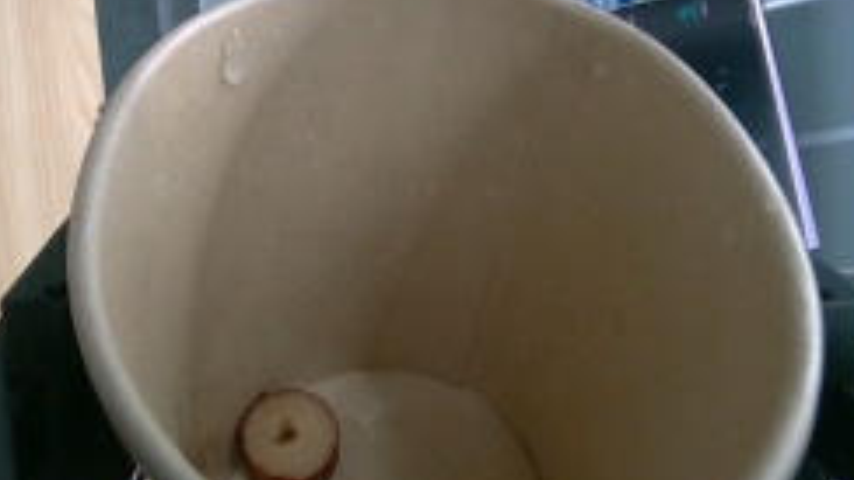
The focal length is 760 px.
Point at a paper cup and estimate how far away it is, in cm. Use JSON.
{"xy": [428, 275], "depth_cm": 13.6}
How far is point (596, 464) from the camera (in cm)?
10.1
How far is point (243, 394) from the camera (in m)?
0.129
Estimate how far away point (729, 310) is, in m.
0.079
